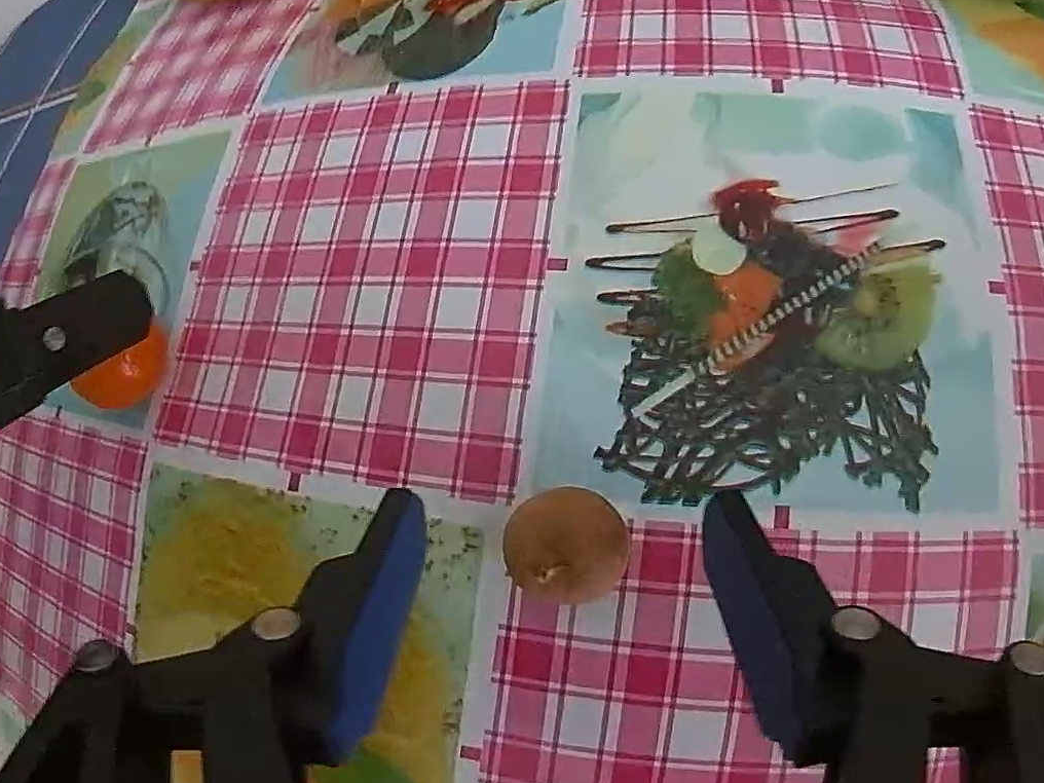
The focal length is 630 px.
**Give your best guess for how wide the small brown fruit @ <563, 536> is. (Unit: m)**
0.026m.

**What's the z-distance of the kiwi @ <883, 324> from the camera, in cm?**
14.3cm.

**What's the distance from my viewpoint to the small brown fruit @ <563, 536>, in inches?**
4.8in.

